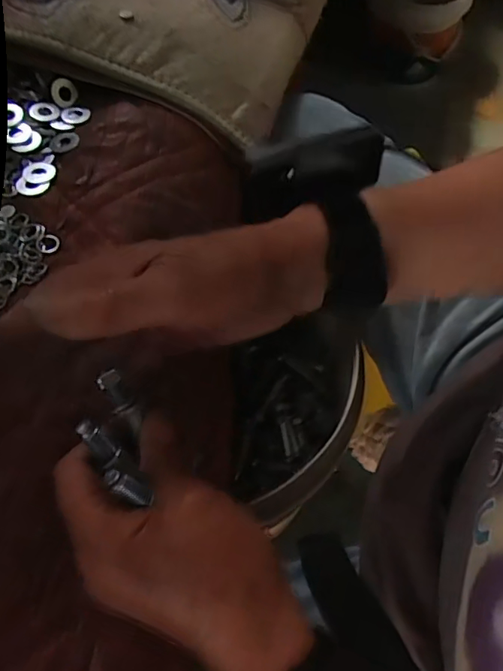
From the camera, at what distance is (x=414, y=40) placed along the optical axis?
1.095 meters

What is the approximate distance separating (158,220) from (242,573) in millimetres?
244

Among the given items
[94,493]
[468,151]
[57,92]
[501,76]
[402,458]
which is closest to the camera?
[94,493]

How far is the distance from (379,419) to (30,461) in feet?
1.168

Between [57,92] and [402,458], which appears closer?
[402,458]

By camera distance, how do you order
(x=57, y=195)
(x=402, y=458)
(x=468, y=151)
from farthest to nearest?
(x=468, y=151)
(x=57, y=195)
(x=402, y=458)

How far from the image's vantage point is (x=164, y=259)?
0.221 metres

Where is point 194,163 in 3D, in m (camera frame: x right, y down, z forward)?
(-0.043, -0.128, 0.400)

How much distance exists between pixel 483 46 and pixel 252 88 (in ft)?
3.383

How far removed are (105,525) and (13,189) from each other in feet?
0.834

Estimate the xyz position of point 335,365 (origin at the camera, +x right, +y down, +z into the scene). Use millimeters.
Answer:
(84, 30, 537)

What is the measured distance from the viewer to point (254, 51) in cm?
43.1

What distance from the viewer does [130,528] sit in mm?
214

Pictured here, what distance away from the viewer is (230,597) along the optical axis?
0.198 meters

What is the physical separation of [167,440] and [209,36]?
0.333 meters

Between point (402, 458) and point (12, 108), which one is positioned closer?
point (402, 458)

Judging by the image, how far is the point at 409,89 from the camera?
1120 mm

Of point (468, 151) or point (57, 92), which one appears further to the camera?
point (468, 151)

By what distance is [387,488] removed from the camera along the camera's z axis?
0.304 m

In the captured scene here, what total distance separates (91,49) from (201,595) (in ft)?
1.255

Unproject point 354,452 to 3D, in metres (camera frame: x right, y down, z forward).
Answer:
(0.114, 0.129, 0.591)

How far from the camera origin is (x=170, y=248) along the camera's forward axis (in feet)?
0.749

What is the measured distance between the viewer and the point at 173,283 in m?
0.215
